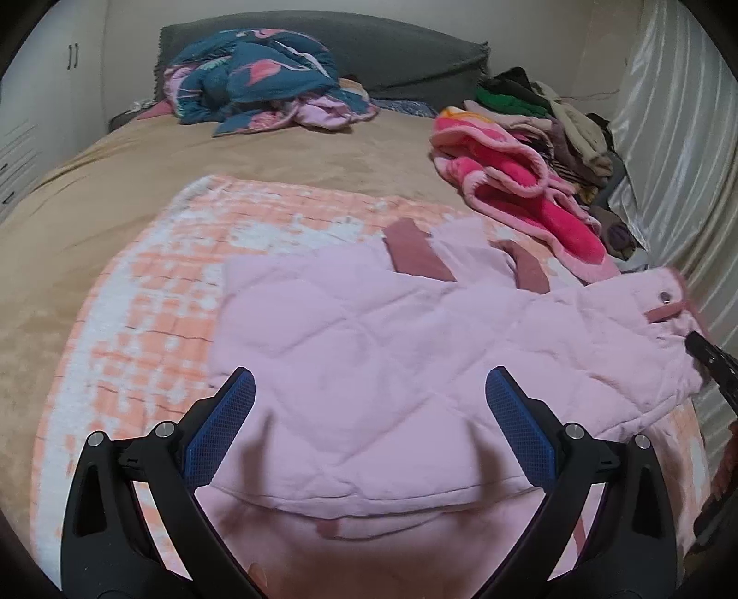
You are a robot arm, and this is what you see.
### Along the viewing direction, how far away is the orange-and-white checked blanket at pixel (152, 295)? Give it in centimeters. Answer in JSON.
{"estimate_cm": 24.5}

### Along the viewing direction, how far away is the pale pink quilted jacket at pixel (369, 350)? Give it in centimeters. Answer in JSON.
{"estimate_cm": 17.7}

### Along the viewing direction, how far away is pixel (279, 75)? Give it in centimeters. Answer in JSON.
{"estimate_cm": 68.0}

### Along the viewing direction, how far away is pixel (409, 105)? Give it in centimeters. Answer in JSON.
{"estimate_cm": 137.1}

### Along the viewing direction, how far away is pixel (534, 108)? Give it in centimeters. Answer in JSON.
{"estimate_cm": 114.5}

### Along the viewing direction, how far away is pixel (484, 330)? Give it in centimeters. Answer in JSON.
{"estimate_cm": 20.1}

